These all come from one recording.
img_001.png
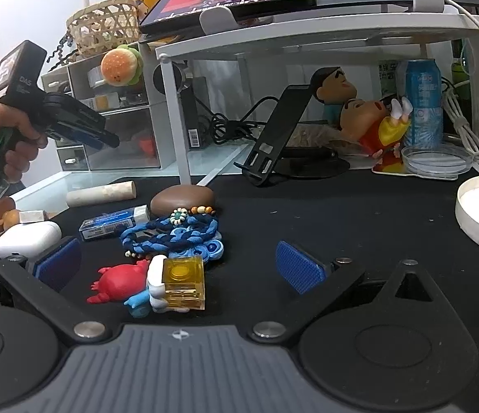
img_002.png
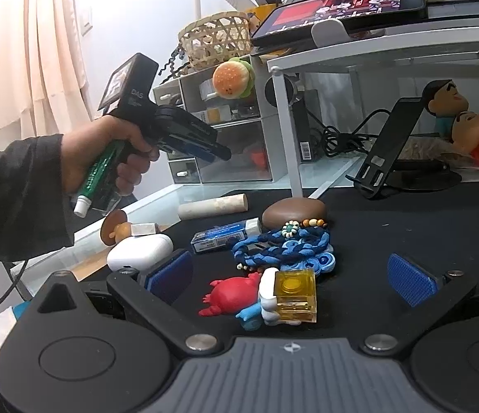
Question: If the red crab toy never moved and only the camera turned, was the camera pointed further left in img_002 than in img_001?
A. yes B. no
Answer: A

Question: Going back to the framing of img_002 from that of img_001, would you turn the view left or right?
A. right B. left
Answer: B

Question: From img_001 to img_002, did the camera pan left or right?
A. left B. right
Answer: A

